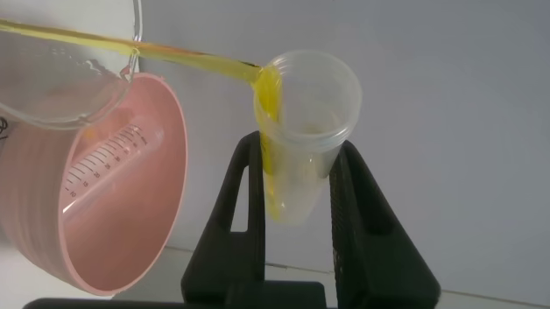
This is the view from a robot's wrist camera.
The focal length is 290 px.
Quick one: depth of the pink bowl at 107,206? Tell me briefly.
Along the camera's viewing axis, the pink bowl at 107,206 is 227mm out.
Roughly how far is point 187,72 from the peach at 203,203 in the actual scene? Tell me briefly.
I can't see the peach here.
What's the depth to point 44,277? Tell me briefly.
Point 44,277 sits 213mm from the camera.
